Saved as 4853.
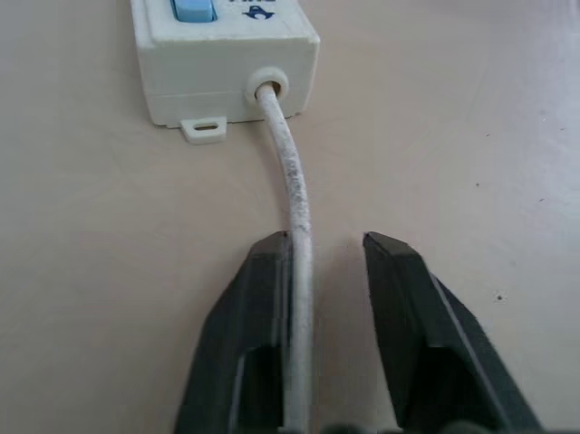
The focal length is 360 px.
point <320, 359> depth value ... 8.5 cm
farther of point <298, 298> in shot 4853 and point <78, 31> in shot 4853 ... point <78, 31> in shot 4853
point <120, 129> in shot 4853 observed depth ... 12.1 cm
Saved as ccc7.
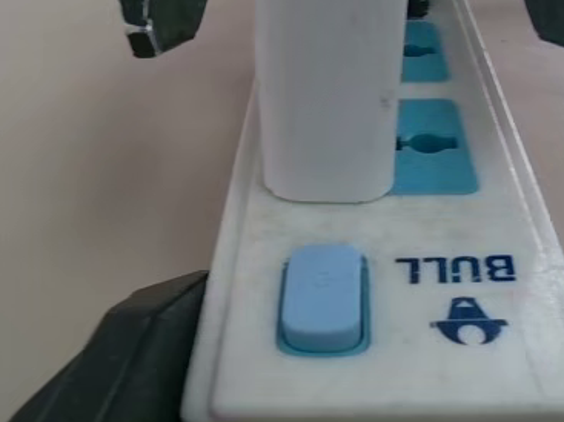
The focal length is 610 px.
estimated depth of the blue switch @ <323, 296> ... 8.4 cm
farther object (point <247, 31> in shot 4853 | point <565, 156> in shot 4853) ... point <565, 156> in shot 4853
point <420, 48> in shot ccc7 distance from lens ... 14.7 cm
